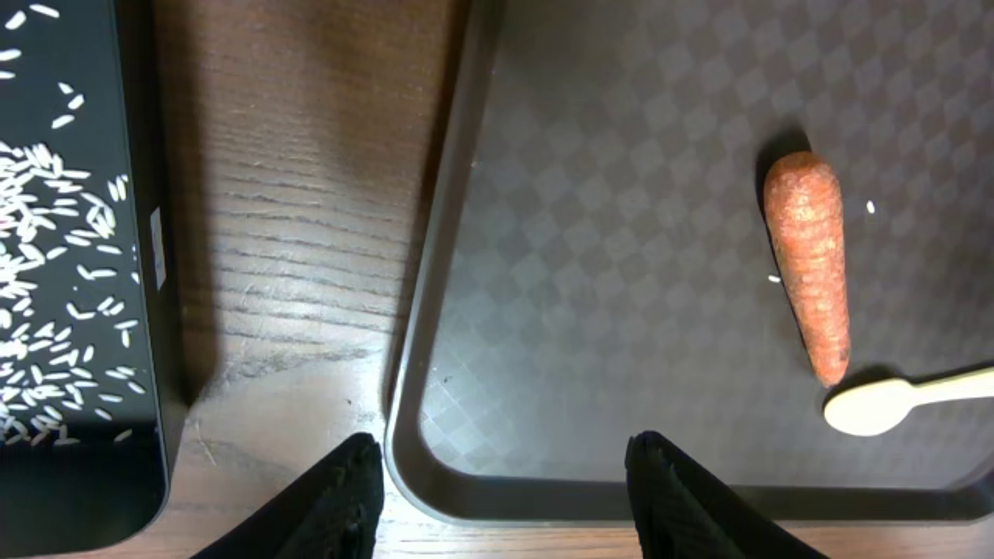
The distance from the fingertips to the pale yellow spoon is 26 centimetres.
For a straight-on approach to the carrot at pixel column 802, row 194, shift the end effector 11 centimetres to the right and 2 centimetres up.
The axial distance from the jaws to the carrot is 11 centimetres.
